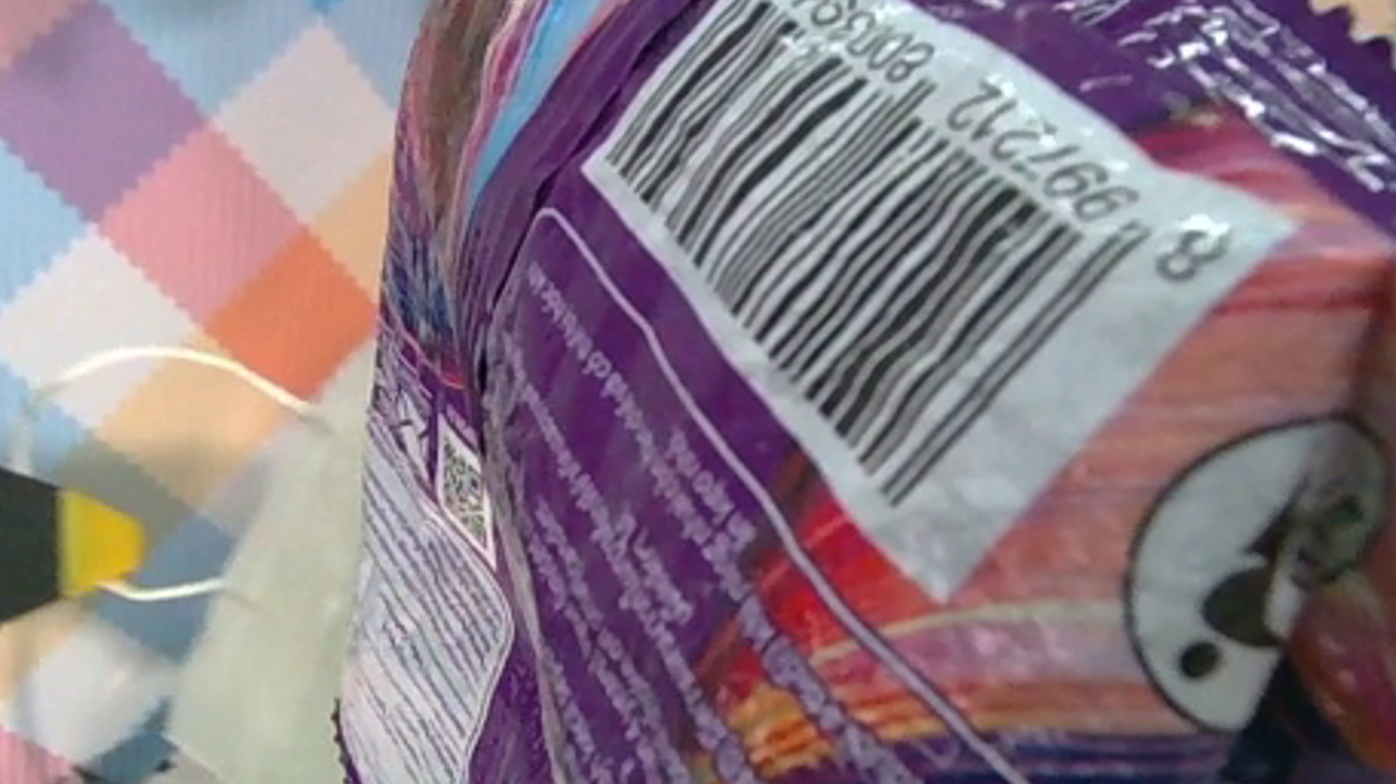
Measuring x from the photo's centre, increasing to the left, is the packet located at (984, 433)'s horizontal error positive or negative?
Negative.
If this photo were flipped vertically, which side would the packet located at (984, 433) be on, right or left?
Right.
